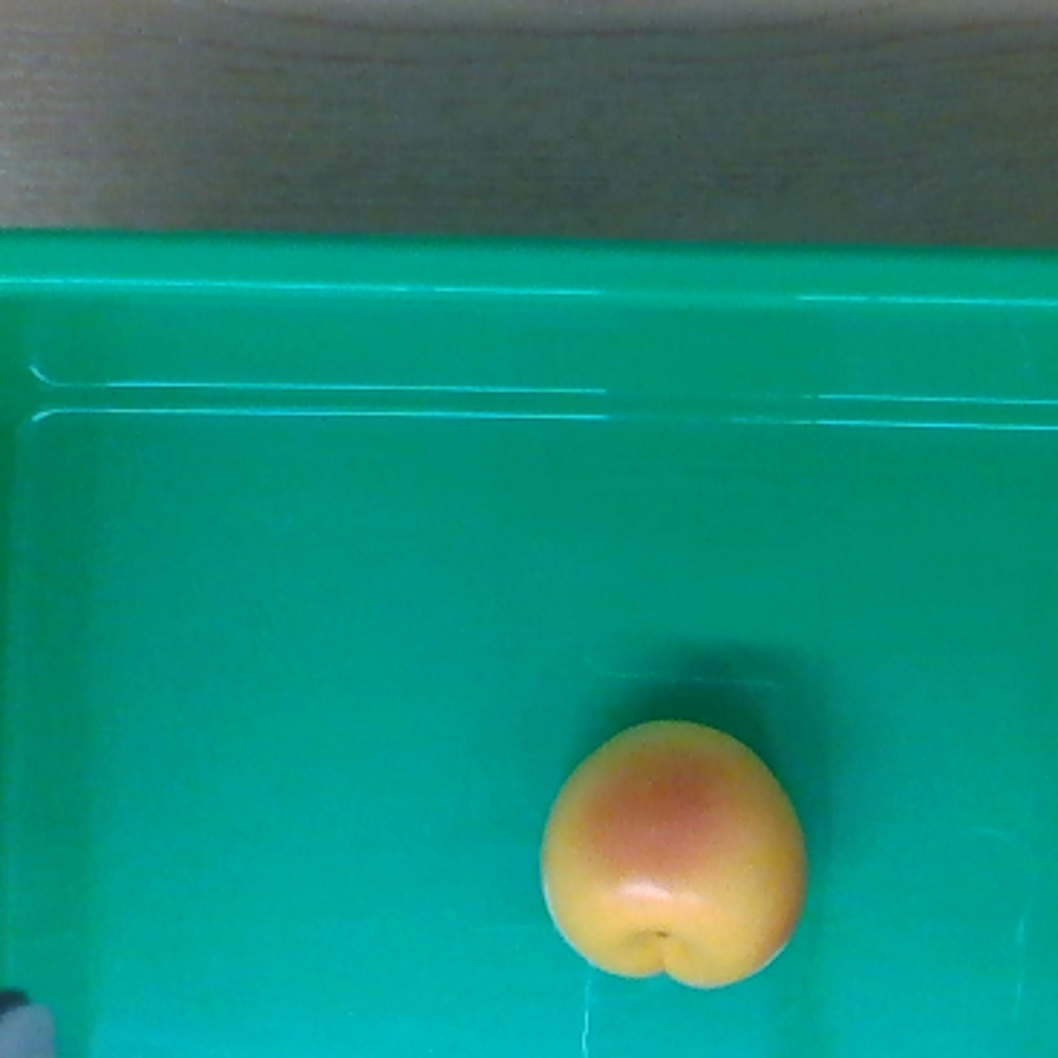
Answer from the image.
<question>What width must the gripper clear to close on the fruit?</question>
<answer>roughly 6.0 cm</answer>
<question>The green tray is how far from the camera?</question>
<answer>roughly 44.8 cm</answer>
